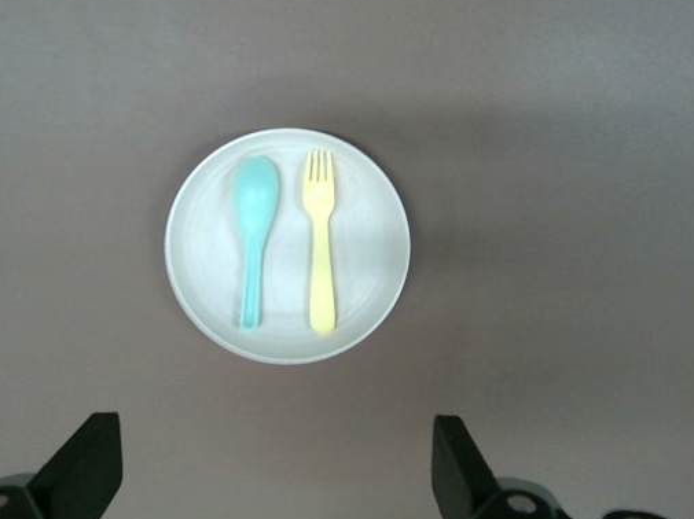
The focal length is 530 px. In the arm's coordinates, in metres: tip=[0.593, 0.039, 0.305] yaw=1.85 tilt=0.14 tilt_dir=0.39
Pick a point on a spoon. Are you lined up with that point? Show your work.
Spoon: pixel (253, 231)
Where the gripper would land: (292, 242)
Offset right in the image ~ -0.031 m
Offset up in the image ~ 0.014 m
Image right, in the arm's axes = (cos(yaw), sin(yaw)) = (cos(1.85), sin(1.85)) = (-0.276, 0.961)
Image up, in the arm's axes = (-sin(yaw), cos(yaw)) = (-0.961, -0.276)
Move = offset right * image right + offset up * image up = -0.031 * (-0.276, 0.961) + 0.014 * (-0.961, -0.276) = (-0.005, -0.034) m
Target = tip + move = (0.593, 0.039) + (-0.005, -0.034) = (0.588, 0.005) m
Distance to move = sqrt((-0.005)**2 + (-0.034)**2) = 0.034 m
Lined up (within 0.02 m)? 0.034 >= 0.02, so no
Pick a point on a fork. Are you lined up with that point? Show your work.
Fork: pixel (318, 239)
Where the gripper would land: (292, 242)
Offset right in the image ~ 0.022 m
Offset up in the image ~ 0.003 m
Image right, in the arm's axes = (cos(yaw), sin(yaw)) = (cos(1.85), sin(1.85)) = (-0.276, 0.961)
Image up, in the arm's axes = (-sin(yaw), cos(yaw)) = (-0.961, -0.276)
Move = offset right * image right + offset up * image up = 0.022 * (-0.276, 0.961) + 0.003 * (-0.961, -0.276) = (-0.009, 0.020) m
Target = tip + move = (0.593, 0.039) + (-0.009, 0.020) = (0.584, 0.059) m
Distance to move = sqrt((-0.009)**2 + 0.020**2) = 0.022 m
Lined up (within 0.02 m)? 0.022 >= 0.02, so no
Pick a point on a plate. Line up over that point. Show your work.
Plate: pixel (364, 236)
Where the gripper would land: (292, 242)
Offset right in the image ~ 0.061 m
Offset up in the image ~ 0.003 m
Image right, in the arm's axes = (cos(yaw), sin(yaw)) = (cos(1.85), sin(1.85)) = (-0.276, 0.961)
Image up, in the arm's axes = (-sin(yaw), cos(yaw)) = (-0.961, -0.276)
Move = offset right * image right + offset up * image up = 0.061 * (-0.276, 0.961) + 0.003 * (-0.961, -0.276) = (-0.020, 0.058) m
Target = tip + move = (0.593, 0.039) + (-0.020, 0.058) = (0.573, 0.097) m
Distance to move = sqrt((-0.020)**2 + 0.058**2) = 0.061 m
Lined up to begin with (within 0.02 m)? 0.061 >= 0.02, so no
